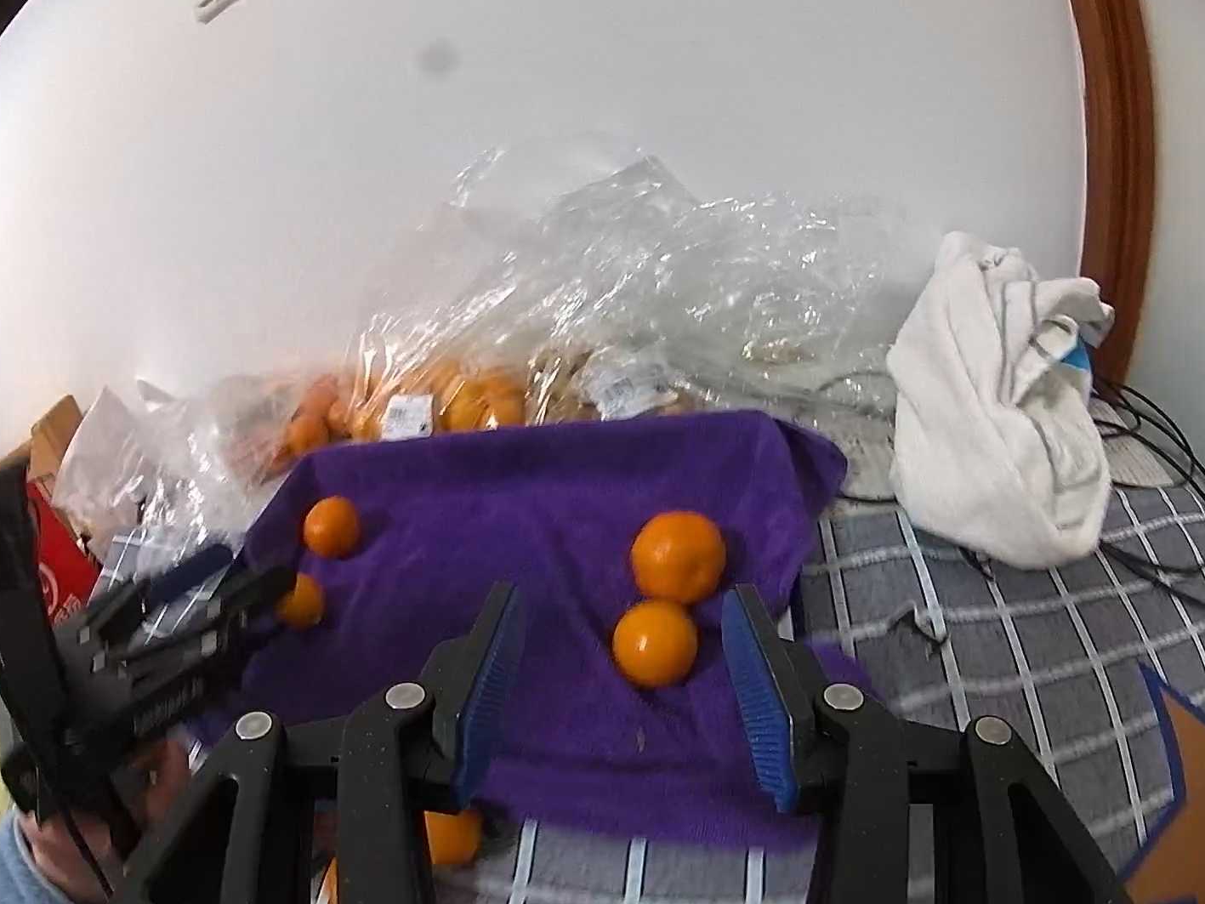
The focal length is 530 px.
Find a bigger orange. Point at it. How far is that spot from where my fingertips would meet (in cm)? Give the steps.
Where the fingertips would meet: at (627, 606), depth ≈ 12.9 cm
Bigger orange: at (678, 557), depth ≈ 21.9 cm
Forward = object depth - fingertip depth = 21.9 - 12.9 = 9.0 cm
Right of the fingertips ≈ 2.2 cm
Down from the fingertips ≈ 0.4 cm
Total distance = √(forward² + right² + down²) = √(9.0² + 2.2² + 0.4²) = 9.3 cm
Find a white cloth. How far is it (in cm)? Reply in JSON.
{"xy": [997, 412], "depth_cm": 19.9}
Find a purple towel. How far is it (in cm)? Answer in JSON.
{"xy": [529, 497], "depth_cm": 31.5}
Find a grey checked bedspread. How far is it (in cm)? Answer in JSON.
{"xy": [997, 693], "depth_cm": 16.2}
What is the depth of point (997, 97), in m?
0.276
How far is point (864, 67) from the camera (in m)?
0.291
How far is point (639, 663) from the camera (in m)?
0.196
